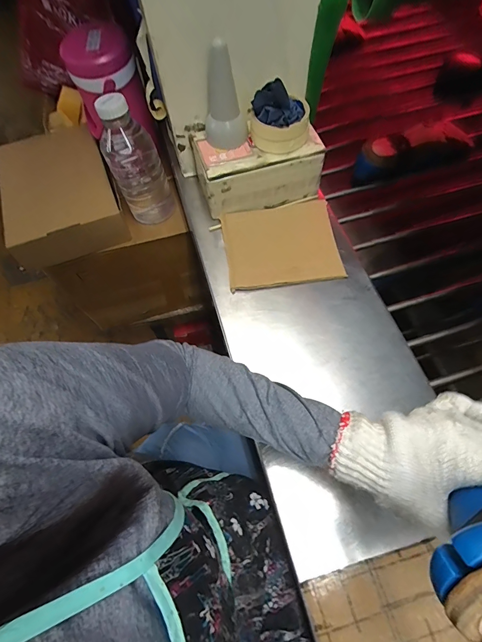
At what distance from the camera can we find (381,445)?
11.29 inches

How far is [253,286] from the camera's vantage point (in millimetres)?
535

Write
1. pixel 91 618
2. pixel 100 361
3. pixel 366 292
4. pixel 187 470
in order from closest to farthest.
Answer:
pixel 91 618, pixel 100 361, pixel 187 470, pixel 366 292

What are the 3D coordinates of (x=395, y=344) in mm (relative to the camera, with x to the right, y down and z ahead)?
(209, 32, 474)

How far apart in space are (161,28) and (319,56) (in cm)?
24.2

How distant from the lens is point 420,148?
0.65m

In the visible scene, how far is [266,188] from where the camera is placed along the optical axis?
1.877ft

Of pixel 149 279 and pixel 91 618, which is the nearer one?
pixel 91 618

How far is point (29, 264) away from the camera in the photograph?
0.67 meters

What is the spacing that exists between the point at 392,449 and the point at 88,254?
0.63 meters

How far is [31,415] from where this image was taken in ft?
0.50

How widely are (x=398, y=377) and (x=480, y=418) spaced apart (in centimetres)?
14.0

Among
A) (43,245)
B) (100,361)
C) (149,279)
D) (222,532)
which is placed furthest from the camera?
(149,279)

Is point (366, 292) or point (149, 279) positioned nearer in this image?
point (366, 292)

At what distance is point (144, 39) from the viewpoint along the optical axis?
0.50 meters

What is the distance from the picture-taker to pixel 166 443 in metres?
0.52

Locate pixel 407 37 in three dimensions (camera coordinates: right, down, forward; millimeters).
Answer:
(472, -803, 993)

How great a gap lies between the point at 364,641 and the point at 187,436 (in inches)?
12.19

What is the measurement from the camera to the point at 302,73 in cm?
54.7

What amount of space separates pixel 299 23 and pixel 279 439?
556 millimetres

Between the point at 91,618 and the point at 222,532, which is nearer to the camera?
the point at 91,618

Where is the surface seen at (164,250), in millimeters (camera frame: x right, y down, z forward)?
(-160, -148, 729)

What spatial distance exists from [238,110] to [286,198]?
15.5 cm
